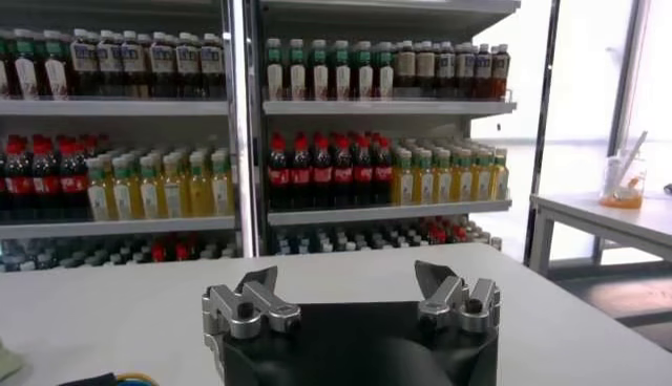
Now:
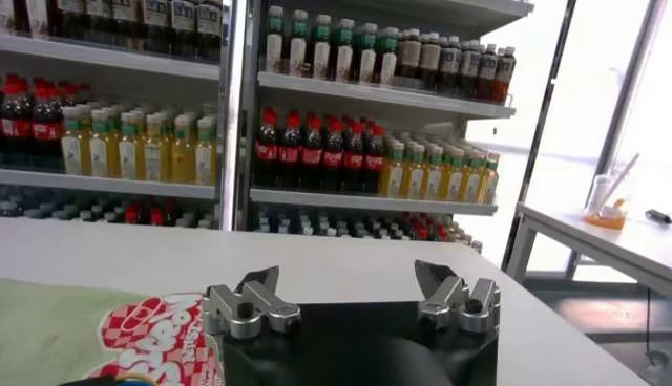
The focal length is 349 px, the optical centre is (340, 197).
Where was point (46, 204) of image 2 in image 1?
[78, 252]
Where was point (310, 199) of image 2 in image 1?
[326, 217]
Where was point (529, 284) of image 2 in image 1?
[554, 274]
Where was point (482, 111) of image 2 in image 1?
[483, 110]
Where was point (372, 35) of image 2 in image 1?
[366, 52]
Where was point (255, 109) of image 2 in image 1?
[263, 137]
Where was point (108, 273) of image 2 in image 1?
[152, 310]
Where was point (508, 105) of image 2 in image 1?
[509, 100]
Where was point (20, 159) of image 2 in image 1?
[52, 213]
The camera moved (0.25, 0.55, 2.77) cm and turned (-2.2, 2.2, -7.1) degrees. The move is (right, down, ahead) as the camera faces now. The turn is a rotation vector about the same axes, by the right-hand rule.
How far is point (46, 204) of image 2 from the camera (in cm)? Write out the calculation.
Match in image 1: (78, 252)
Lens distortion: small
With the camera's turn undone = (78, 252) rotated by (2.2, -2.2, 7.1) degrees = (53, 205)
Parallax in x = 53 - 46 = 7 px, too small to triangulate
Estimated depth: about 114.6 cm
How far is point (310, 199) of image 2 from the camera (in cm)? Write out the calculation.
Match in image 1: (326, 217)
Lens distortion: small
With the camera's turn undone = (326, 217) rotated by (2.2, -2.2, 7.1) degrees = (311, 201)
Parallax in y = 201 - 199 = 2 px, too small to triangulate
Estimated depth: about 112.3 cm
